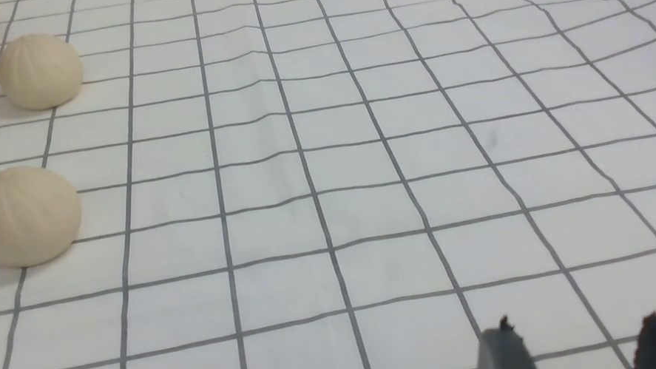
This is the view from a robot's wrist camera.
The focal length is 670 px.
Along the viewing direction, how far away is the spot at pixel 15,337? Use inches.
11.3 inches

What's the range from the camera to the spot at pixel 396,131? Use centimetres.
38.3 centimetres

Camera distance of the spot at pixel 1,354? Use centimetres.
27.9 centimetres

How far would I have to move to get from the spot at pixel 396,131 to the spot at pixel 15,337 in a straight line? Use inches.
8.7 inches

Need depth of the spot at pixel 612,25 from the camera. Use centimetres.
45.1 centimetres

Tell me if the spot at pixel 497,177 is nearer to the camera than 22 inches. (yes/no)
yes

